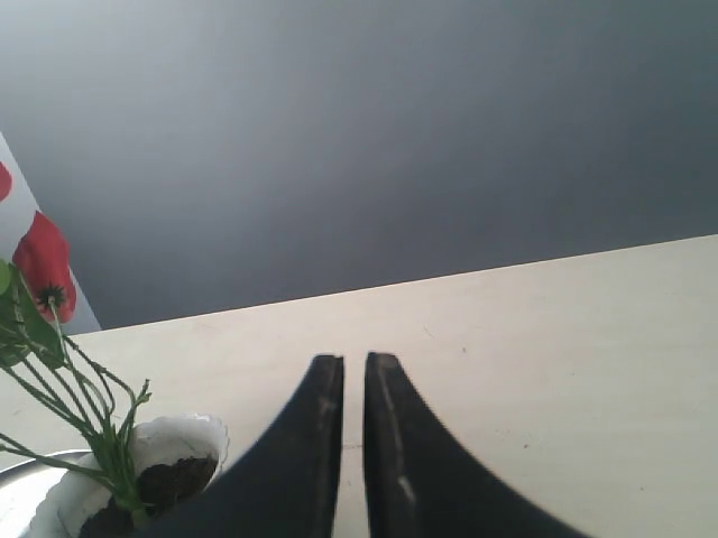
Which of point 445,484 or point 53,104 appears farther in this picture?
point 53,104

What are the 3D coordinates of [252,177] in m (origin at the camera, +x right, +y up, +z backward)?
(-0.195, 0.131, -1.034)

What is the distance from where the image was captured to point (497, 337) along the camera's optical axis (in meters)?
0.56

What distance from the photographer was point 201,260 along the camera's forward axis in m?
1.14

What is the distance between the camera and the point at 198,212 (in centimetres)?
109.5

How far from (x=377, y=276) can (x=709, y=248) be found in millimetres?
573

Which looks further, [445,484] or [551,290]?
[551,290]

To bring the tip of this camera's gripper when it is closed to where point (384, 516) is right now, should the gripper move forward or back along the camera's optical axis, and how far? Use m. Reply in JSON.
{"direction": "back", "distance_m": 0.037}

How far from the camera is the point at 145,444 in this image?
0.41 metres

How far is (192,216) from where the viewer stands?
1.10m

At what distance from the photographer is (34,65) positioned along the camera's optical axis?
1045 mm

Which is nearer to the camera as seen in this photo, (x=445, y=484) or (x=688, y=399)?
(x=445, y=484)

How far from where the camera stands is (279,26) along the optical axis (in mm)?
910

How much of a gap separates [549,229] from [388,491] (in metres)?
0.93

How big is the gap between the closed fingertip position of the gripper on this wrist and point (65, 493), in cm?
34.3

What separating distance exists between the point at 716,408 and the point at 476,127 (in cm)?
59.5

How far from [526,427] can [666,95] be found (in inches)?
24.35

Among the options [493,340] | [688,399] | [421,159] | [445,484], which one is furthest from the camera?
[421,159]

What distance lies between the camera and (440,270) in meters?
1.03

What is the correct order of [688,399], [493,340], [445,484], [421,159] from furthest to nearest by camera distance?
1. [421,159]
2. [493,340]
3. [688,399]
4. [445,484]

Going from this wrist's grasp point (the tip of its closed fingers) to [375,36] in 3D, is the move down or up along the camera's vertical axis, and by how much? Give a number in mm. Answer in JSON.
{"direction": "up", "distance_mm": 368}

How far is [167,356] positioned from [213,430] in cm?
35.4

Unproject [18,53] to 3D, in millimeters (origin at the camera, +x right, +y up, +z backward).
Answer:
(-633, 363, -1042)

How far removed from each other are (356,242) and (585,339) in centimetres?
57.4

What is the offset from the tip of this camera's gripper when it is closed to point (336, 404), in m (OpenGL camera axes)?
(-0.003, 0.005, 0.025)

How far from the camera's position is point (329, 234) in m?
1.05

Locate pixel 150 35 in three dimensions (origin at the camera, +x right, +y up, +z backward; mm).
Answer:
(-358, 368, -966)
